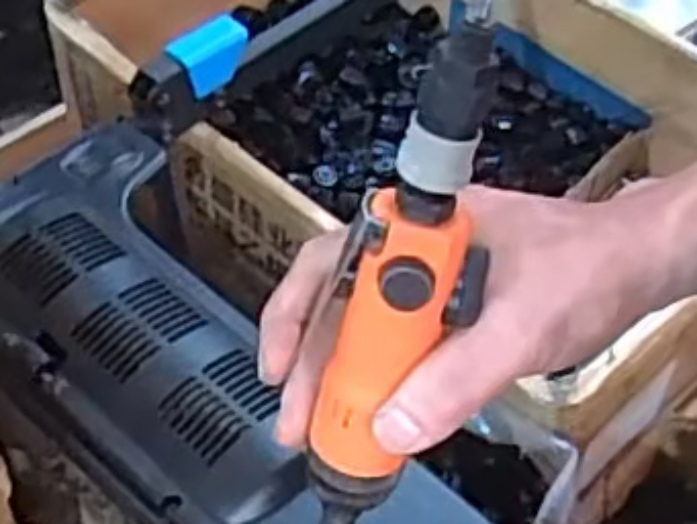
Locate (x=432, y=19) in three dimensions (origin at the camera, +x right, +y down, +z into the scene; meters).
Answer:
(0.078, -0.223, 1.101)

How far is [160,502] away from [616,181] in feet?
1.681

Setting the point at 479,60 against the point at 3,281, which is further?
the point at 3,281

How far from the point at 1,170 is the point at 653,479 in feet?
2.017

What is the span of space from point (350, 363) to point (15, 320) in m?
0.280

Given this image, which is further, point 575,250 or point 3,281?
point 3,281

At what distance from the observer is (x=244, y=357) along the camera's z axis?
635 mm

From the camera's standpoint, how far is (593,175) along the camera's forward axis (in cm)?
94.7

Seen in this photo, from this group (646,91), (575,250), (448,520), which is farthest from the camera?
(646,91)

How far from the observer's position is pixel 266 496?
22.66 inches

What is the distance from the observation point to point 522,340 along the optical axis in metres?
0.427

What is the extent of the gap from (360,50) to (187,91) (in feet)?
1.024

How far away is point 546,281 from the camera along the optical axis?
431 millimetres

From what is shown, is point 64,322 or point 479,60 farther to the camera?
point 64,322

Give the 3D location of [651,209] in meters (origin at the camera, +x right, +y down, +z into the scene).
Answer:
(0.117, -0.020, 0.454)

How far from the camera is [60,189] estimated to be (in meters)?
0.715

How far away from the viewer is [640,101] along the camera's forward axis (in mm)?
966

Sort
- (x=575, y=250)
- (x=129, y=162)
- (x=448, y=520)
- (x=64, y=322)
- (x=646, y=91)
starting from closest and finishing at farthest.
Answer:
(x=575, y=250) → (x=448, y=520) → (x=64, y=322) → (x=129, y=162) → (x=646, y=91)

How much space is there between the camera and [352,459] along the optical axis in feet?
1.511

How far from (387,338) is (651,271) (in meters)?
0.104

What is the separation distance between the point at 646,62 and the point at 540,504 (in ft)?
1.318

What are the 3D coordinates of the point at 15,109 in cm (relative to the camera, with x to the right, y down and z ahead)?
(-52.3, -23.8, 190.2)

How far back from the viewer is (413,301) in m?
0.411
